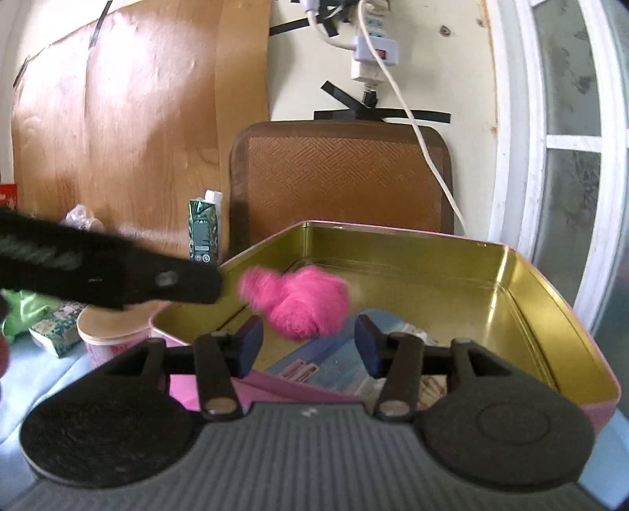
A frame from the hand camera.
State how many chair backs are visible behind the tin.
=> There is one brown chair back behind the tin.
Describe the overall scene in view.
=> A black gripper is in front of a shiny gold-coloured tin with a pink outside, and a bright pink fuzzy object is seen between its jaws. The tin sits on a light blue surface with a few small containers to the left. Behind it are a brown chair back, a wood-patterned panel, a power strip with a white cable and a white-framed glass panel.
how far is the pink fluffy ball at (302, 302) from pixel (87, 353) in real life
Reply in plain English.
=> The 3D distance between pixel (87, 353) and the pink fluffy ball at (302, 302) comes to 218 millimetres.
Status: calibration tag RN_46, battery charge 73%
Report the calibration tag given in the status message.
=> The calibration tag is RN_46.
